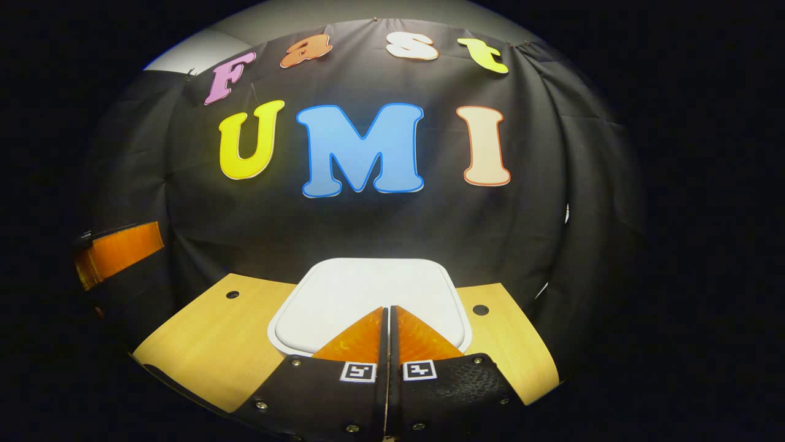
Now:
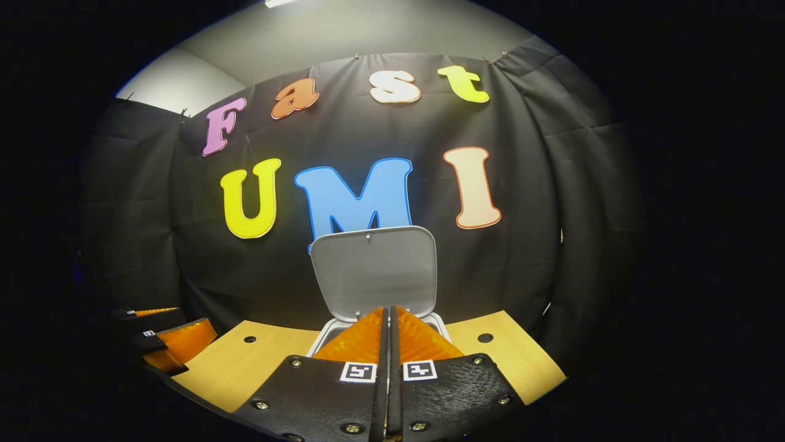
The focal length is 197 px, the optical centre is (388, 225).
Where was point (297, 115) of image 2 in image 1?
[307, 64]
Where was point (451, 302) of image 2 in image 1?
[448, 262]
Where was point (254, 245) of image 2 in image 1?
[246, 187]
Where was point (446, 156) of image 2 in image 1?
[460, 111]
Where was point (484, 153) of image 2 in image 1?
[499, 116]
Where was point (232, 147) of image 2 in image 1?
[236, 94]
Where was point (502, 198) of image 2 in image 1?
[513, 162]
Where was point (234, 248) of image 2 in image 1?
[225, 191]
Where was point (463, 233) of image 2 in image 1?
[469, 189]
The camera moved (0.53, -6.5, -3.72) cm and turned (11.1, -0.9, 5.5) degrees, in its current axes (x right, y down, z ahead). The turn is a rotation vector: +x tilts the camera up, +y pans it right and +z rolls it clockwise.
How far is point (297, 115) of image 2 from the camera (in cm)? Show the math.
In image 1: (307, 64)
Lens distortion: too large to triangulate
Depth by eye ≈ 53.7 cm
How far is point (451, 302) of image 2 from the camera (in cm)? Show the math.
In image 1: (448, 262)
Lens distortion: too large to triangulate
Depth by eye ≈ 61.1 cm
